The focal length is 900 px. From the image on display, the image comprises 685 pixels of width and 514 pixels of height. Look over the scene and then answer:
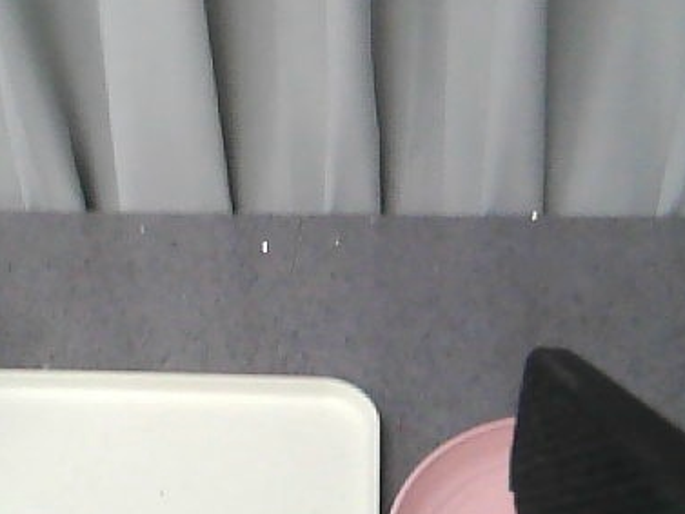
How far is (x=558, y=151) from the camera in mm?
740

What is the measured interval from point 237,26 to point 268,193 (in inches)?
6.04

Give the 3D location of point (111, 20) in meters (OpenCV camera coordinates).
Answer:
(-0.178, -0.183, 0.675)

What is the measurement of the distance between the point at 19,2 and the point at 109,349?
279 millimetres

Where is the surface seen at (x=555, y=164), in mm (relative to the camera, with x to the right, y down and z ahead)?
(171, -75, 746)

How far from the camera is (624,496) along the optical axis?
0.091 meters

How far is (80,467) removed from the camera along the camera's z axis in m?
0.535

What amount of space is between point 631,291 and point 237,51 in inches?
13.50

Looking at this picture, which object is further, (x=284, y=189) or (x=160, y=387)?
(x=284, y=189)

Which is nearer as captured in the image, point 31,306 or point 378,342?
point 378,342

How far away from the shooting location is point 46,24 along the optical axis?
0.692m

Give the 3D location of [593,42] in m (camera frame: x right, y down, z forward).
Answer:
(0.187, -0.162, 0.691)

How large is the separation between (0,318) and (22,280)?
0.159 feet

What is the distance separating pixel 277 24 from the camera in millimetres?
686

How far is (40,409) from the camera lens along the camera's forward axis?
572 mm

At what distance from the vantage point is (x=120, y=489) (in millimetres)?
521

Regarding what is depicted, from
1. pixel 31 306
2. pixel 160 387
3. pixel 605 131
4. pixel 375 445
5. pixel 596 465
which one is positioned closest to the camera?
pixel 596 465

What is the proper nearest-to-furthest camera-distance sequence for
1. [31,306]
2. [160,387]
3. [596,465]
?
[596,465] < [160,387] < [31,306]

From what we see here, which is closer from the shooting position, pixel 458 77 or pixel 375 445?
pixel 375 445

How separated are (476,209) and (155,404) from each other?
327 mm

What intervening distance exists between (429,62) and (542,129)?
102mm

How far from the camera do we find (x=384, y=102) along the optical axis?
28.37 inches

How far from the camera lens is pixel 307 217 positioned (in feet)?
2.520
